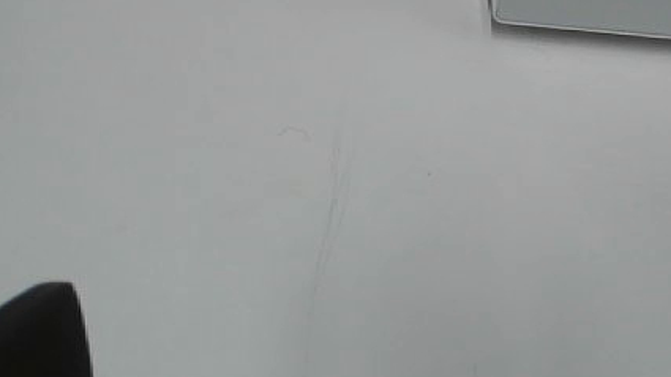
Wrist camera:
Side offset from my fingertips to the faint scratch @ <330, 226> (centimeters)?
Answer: left 4.1
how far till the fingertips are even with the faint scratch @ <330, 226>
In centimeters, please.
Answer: 28.2
